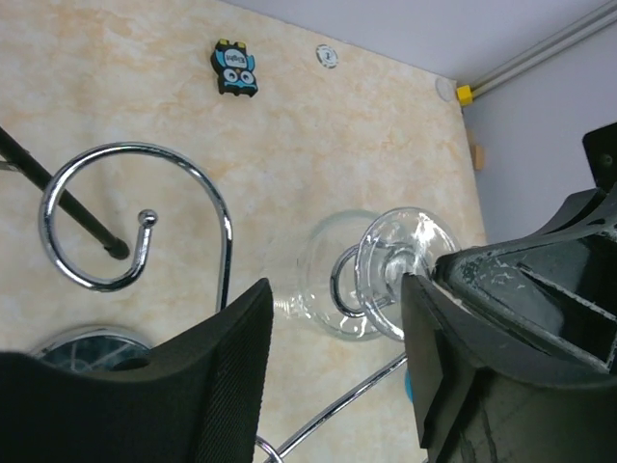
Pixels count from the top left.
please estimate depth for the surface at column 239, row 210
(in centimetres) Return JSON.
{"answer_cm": 52.5}

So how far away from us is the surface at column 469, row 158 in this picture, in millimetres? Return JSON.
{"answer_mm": 817}

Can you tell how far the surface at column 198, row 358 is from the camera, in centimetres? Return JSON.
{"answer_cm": 7.9}

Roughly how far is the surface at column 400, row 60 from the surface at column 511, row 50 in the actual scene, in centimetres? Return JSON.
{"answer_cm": 21.7}

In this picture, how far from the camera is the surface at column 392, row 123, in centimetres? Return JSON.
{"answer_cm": 71.4}

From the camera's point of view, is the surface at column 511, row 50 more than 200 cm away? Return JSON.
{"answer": false}

